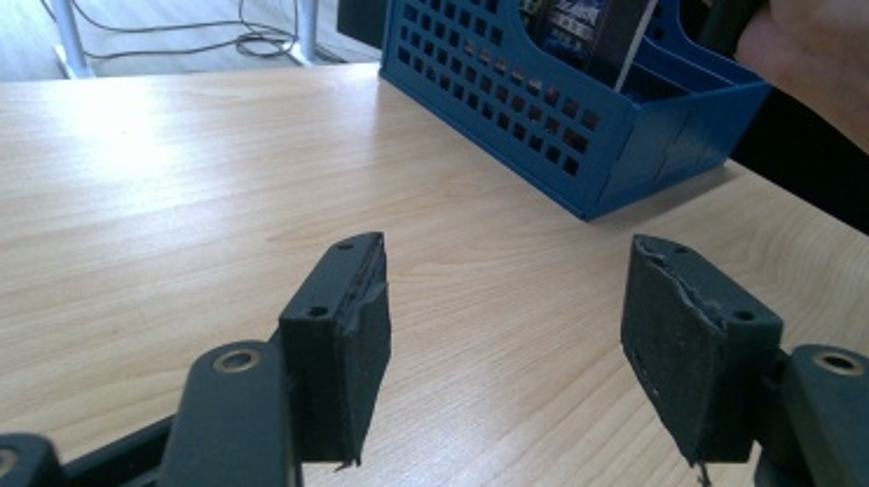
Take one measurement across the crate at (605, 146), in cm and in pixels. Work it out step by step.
Actual span ≈ 30.4 cm
Edge pixels: (429, 110), (757, 110)
Apparent span = 757 − 429 = 328 px
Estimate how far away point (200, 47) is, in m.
1.820
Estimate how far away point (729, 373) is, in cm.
7.8
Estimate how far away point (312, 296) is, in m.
0.082
